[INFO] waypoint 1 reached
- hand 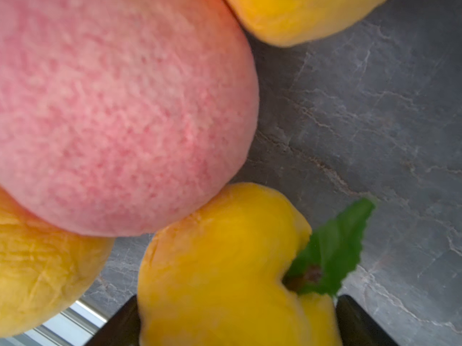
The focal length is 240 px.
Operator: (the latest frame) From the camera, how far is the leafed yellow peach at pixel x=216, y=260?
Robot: 7.7 centimetres
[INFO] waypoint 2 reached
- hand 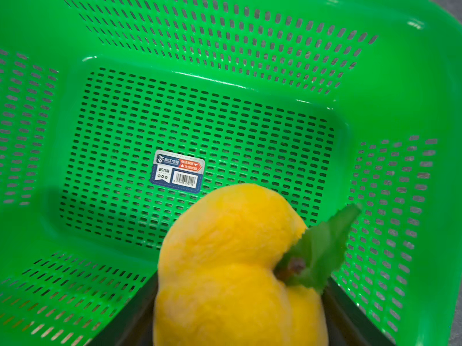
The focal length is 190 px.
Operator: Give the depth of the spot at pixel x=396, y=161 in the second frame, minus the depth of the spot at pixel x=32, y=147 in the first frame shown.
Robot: 9.2 centimetres
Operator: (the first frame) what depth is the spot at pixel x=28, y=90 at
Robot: 5.2 centimetres
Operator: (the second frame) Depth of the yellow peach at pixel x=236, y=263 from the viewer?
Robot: 7.0 centimetres
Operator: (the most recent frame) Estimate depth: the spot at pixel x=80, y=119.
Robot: 22.0 centimetres
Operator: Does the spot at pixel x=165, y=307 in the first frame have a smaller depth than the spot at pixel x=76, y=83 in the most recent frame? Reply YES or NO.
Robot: YES
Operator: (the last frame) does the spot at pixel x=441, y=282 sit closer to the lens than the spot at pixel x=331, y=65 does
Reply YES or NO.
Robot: YES
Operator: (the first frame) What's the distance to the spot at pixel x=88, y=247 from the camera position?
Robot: 9.6 centimetres
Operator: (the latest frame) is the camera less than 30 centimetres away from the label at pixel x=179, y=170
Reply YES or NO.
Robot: YES
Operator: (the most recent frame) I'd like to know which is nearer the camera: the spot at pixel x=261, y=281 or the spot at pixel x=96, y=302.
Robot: the spot at pixel x=261, y=281
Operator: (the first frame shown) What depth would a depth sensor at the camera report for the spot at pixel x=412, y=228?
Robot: 11.4 centimetres
